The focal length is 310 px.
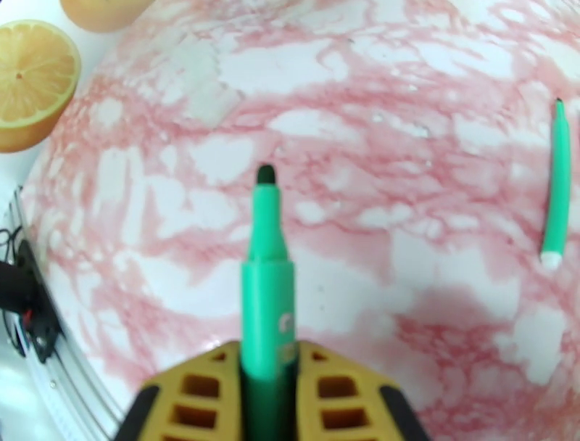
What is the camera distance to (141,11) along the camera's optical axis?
1.607 feet

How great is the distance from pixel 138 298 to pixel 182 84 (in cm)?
20.8

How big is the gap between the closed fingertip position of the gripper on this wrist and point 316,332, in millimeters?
66

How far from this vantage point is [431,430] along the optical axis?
0.346 feet

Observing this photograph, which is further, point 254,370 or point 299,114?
point 299,114

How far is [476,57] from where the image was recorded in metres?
0.166

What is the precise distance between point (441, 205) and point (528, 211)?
0.192 feet

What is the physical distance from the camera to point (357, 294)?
15.0 centimetres

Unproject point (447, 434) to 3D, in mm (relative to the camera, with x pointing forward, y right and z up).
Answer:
(100, 90, -116)

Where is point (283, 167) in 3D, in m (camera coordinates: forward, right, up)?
(0.195, 0.006, 0.027)

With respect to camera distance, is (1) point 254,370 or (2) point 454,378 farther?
(2) point 454,378

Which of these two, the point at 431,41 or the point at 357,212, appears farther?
the point at 431,41

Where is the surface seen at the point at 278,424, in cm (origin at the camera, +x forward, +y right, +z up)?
(6.9, 0.1, -6.1)

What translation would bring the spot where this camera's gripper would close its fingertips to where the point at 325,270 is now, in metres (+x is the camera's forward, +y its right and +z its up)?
(0.072, 0.025, 0.016)

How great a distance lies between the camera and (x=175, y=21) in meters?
0.368

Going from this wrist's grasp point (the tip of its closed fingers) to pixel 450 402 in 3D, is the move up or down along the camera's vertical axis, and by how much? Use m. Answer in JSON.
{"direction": "down", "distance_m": 0.049}

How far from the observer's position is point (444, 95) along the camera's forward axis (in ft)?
0.551

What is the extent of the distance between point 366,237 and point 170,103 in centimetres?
22.6

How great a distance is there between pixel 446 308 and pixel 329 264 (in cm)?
7.0

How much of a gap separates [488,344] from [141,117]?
349 millimetres

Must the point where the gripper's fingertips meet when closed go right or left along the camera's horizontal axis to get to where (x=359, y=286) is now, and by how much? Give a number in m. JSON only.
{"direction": "right", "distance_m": 0.042}

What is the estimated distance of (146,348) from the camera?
18.7cm

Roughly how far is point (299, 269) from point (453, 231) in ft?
0.292

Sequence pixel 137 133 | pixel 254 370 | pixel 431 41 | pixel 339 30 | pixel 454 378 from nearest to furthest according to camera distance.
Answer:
1. pixel 254 370
2. pixel 454 378
3. pixel 431 41
4. pixel 339 30
5. pixel 137 133

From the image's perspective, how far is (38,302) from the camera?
0.823 ft

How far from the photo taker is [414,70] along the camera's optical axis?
184 millimetres

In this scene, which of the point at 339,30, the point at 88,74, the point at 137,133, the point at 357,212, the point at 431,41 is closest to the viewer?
the point at 357,212
